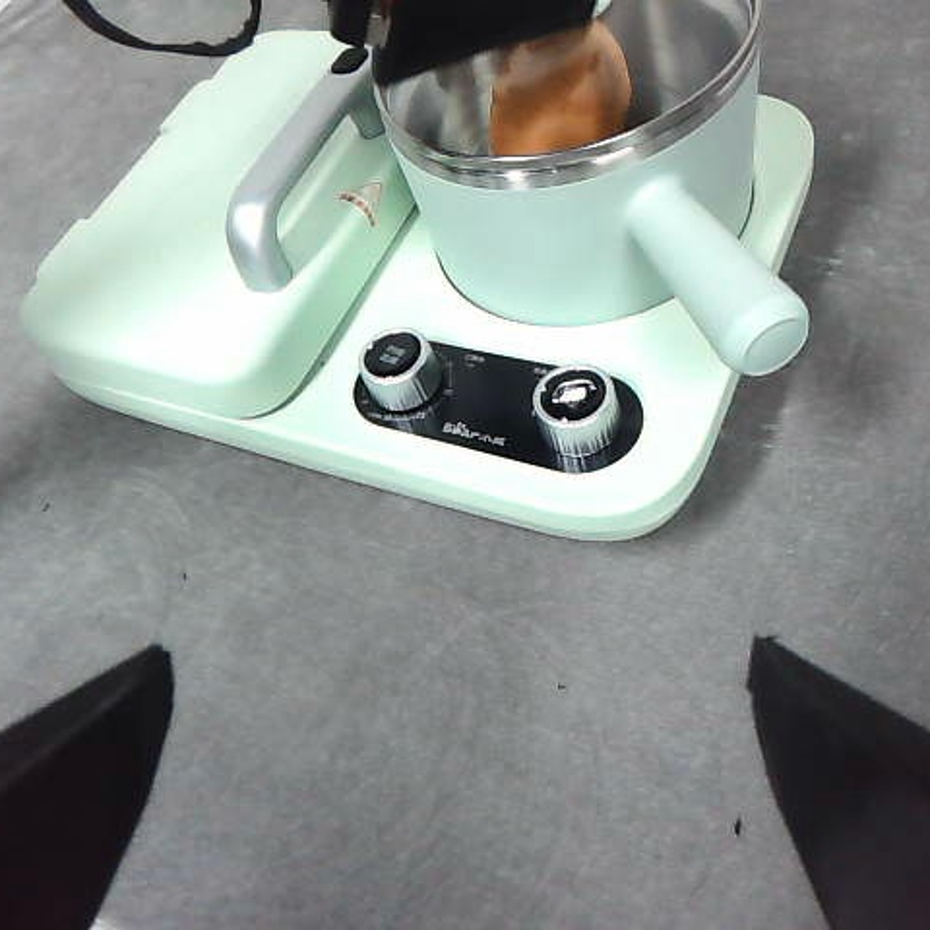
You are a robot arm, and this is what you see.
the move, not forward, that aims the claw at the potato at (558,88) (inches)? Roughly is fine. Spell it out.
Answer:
Two inches right; three inches up.
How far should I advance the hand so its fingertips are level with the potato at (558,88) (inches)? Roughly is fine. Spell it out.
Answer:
Eleven inches.
